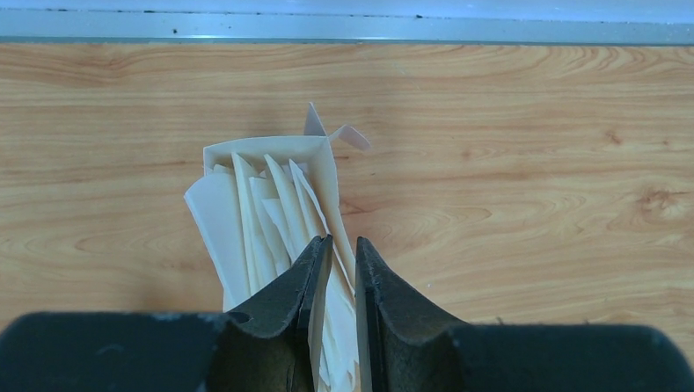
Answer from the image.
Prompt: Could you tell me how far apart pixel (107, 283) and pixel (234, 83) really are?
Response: 17.4 cm

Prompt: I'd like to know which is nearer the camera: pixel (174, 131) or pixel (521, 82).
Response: Pixel (174, 131)

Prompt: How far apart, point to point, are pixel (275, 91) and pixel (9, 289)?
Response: 23.3 cm

